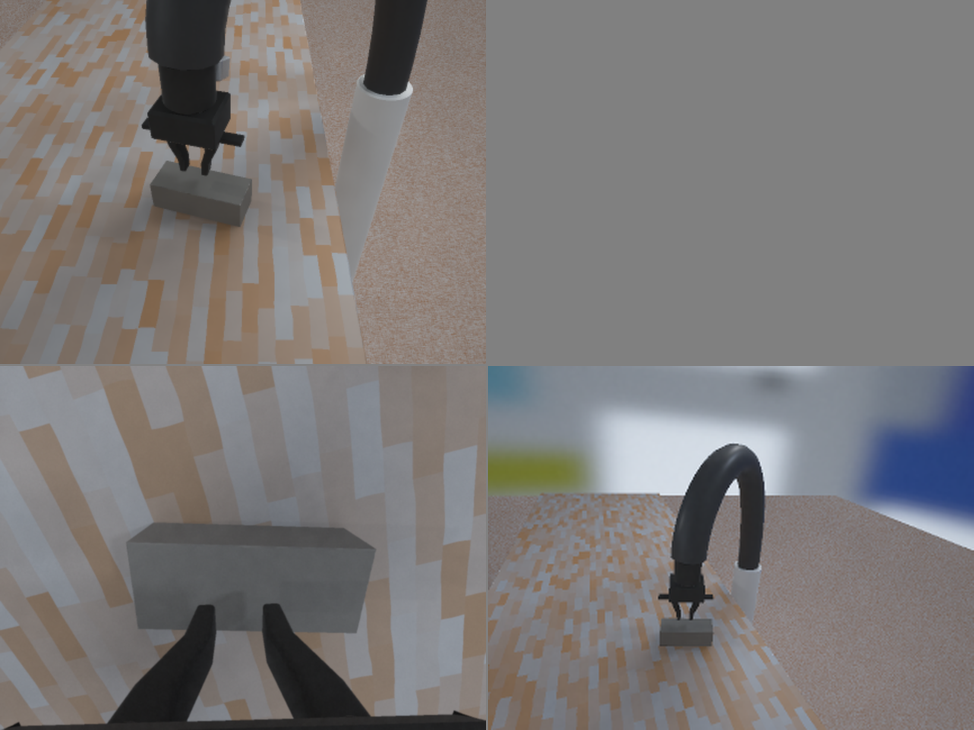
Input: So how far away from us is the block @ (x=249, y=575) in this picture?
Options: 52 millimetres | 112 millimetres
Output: 112 millimetres
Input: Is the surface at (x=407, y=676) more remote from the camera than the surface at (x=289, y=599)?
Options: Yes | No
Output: Yes
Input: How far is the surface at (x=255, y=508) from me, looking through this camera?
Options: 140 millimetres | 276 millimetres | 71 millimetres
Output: 140 millimetres
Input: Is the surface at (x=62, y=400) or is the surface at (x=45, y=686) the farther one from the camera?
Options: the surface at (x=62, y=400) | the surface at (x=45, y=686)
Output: the surface at (x=45, y=686)
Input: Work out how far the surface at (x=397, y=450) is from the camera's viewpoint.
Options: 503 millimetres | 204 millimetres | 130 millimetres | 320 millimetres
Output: 130 millimetres
